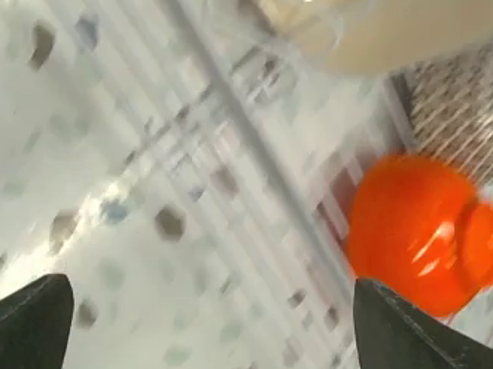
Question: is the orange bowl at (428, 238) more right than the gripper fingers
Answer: yes

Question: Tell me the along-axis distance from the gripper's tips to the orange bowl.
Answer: approximately 114 mm

